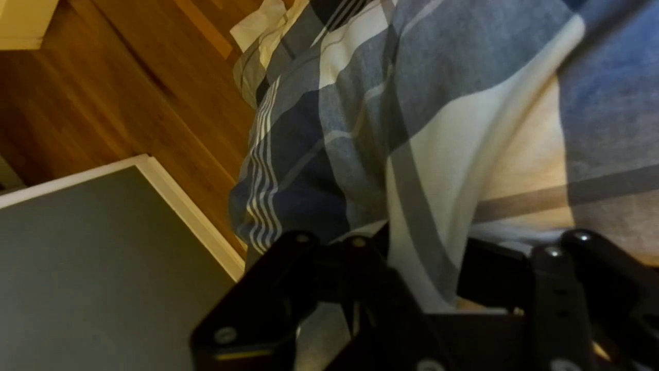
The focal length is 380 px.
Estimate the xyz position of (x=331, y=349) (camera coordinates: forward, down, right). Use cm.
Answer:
(11.4, 4.9, 0.0)

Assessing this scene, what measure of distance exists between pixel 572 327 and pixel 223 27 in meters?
1.578

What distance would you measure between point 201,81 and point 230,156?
0.337 m

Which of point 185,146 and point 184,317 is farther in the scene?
point 185,146

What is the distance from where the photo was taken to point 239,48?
1446mm

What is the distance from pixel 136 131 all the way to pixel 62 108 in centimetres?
55.4

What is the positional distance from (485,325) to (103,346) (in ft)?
4.776

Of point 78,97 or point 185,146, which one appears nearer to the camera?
point 185,146

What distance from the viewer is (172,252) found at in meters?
1.605

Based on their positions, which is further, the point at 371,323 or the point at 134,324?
the point at 134,324

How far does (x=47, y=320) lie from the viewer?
46.14 inches

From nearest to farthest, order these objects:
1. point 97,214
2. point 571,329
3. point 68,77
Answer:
point 571,329 → point 97,214 → point 68,77

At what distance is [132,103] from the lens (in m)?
1.815

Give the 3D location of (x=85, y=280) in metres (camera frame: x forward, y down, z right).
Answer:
(1.313, 0.324, -0.857)

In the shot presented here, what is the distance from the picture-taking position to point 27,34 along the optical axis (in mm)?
1824

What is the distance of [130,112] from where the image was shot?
6.048 feet

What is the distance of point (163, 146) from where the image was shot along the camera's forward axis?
1.826 metres

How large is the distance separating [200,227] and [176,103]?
0.580 metres

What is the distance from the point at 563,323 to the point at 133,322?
151.5 cm

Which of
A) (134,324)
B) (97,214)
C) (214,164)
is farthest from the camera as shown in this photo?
(214,164)

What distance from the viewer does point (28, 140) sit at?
7.671 feet

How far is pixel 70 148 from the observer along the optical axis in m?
2.158

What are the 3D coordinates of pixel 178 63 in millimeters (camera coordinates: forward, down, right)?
(1606, -526, -651)
